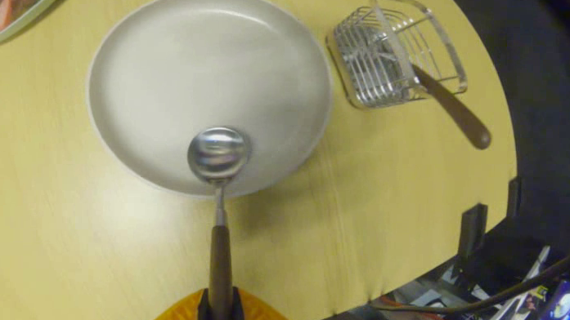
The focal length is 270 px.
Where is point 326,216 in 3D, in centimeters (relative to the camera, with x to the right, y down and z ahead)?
(4.2, 6.2, 25.5)

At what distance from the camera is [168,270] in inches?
8.33

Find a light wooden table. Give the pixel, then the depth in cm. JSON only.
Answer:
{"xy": [23, 233], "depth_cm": 16.7}

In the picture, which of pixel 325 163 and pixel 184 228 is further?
pixel 325 163

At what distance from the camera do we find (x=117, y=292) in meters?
0.20

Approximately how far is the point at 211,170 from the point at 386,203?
190mm

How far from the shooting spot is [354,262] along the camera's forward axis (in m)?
0.26

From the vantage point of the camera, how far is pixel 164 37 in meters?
0.21

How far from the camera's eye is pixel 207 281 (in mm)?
219

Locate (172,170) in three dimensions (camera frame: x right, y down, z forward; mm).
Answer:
(-92, 8, 206)

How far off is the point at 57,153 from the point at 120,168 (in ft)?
0.23

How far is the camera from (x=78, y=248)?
187mm

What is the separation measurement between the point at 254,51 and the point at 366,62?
103mm

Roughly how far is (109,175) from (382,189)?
0.885 ft

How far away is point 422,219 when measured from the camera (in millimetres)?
292

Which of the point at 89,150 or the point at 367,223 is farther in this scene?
the point at 367,223

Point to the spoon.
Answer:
[219, 216]

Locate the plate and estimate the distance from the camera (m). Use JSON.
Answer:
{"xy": [209, 89], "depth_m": 0.224}

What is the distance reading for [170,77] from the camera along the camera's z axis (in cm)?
21.4

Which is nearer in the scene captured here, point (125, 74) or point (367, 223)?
point (125, 74)
